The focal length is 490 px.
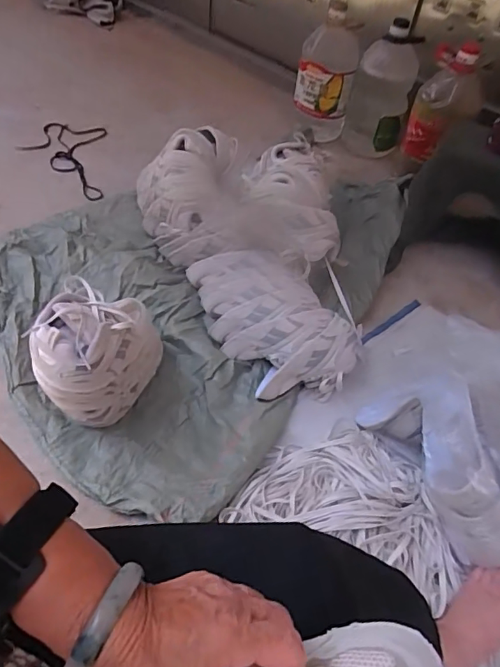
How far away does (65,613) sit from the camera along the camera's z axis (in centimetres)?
24.8

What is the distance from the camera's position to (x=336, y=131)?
4.882ft

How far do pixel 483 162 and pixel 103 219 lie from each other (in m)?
0.85

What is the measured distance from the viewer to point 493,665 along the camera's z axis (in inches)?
25.61

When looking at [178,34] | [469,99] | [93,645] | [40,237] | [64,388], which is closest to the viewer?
[93,645]

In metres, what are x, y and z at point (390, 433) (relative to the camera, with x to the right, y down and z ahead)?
(0.238, 0.170, 0.832)

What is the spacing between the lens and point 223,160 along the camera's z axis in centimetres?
116.0

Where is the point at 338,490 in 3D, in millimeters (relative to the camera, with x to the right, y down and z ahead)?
(130, 228, 716)

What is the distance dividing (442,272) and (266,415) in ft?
1.99

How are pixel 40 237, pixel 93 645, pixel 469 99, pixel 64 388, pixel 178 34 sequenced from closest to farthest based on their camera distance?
pixel 93 645
pixel 64 388
pixel 40 237
pixel 469 99
pixel 178 34

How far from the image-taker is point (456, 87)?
1.17 m

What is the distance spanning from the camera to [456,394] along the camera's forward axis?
0.68 meters

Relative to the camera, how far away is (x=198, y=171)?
1.03 m

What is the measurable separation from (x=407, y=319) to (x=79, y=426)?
0.69m

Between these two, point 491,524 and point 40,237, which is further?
point 40,237

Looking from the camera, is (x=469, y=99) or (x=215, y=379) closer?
(x=215, y=379)

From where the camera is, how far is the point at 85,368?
0.68 metres

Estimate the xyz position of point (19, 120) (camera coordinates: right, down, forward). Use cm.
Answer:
(-70.3, -65.1, 149.9)

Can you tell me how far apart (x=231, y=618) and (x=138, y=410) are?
645 mm

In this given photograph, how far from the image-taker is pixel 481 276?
114.2cm

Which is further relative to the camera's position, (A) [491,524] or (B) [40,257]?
(B) [40,257]

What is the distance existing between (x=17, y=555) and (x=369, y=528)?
536mm

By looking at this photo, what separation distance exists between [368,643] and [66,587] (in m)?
0.21
